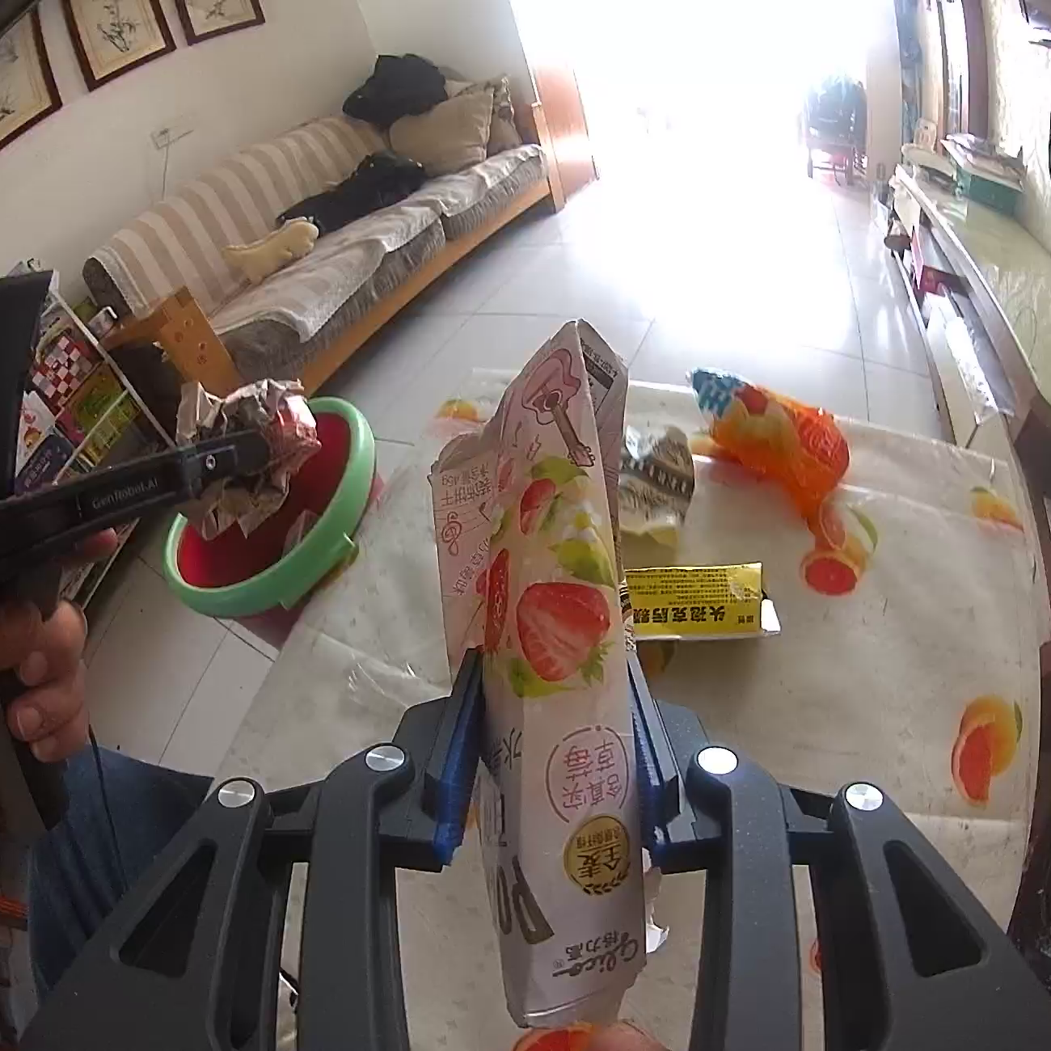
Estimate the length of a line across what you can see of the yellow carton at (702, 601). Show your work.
Real size ≈ 3.6 cm
Opposite edges: (701, 566), (704, 638)
Size in pixels = √((704 - 701)² + (638 - 566)²) = 72 px
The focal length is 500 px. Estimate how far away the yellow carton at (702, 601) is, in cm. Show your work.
Depth = focal length × real size / size in pixels = 500 × 3.6 / 72 = 25.0 cm
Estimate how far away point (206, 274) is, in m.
1.146
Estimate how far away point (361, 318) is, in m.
1.236
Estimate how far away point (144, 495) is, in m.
0.131
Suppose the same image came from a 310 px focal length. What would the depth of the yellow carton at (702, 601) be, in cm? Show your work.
Depth = focal length × real size / size in pixels = 310 × 3.6 / 72 = 15.5 cm
